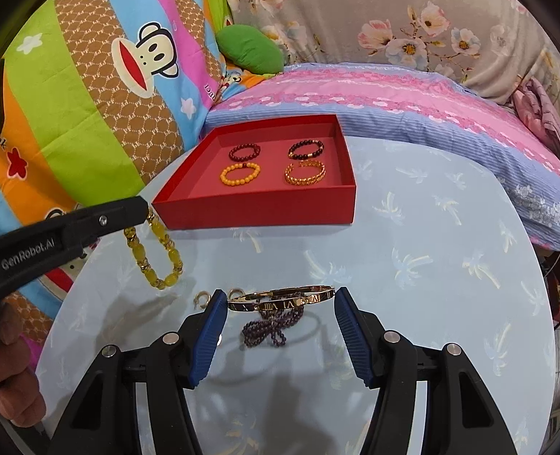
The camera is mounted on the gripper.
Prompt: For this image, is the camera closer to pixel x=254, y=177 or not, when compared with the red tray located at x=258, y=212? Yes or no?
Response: no

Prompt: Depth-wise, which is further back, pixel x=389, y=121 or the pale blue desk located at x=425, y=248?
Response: pixel x=389, y=121

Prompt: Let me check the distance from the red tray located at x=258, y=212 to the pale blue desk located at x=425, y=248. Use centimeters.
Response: roughly 18.2 cm

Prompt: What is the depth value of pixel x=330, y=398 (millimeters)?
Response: roughly 125 mm

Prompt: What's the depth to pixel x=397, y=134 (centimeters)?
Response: roughly 38.9 cm

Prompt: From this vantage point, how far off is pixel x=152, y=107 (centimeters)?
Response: roughly 37.6 cm

